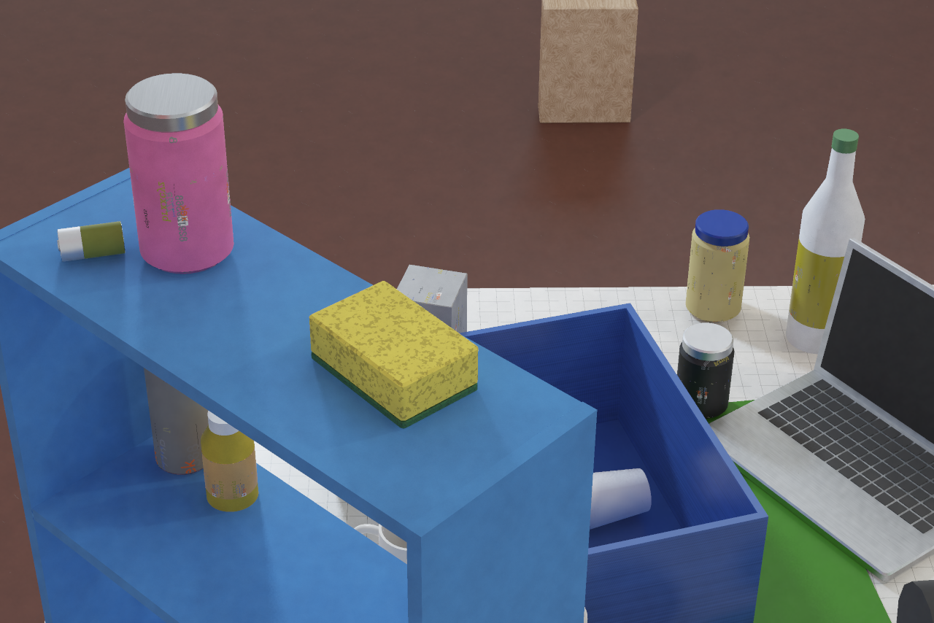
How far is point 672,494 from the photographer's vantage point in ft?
6.56

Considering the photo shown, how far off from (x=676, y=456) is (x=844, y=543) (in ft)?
0.68

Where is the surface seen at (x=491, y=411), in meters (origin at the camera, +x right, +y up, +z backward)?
(0.017, -0.071, -1.257)

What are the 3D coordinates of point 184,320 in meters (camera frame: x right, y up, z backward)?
(-0.214, -0.007, -1.343)

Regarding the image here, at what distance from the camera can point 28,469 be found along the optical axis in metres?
1.56

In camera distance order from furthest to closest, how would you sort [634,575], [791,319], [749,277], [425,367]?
1. [749,277]
2. [791,319]
3. [634,575]
4. [425,367]

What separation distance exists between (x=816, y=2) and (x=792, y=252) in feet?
4.04

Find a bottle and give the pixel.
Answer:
(228, 466)

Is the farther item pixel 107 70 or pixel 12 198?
pixel 107 70

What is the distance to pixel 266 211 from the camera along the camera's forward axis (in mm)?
3908

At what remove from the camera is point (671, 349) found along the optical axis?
2266 millimetres

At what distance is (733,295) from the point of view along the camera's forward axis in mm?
2289

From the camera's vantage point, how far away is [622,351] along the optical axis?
6.833 feet

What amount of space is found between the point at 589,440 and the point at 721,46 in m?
3.43

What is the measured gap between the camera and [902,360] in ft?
6.87

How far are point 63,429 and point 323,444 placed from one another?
43.3cm

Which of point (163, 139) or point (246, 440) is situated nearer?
point (163, 139)

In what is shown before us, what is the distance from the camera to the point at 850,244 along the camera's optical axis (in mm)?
2119
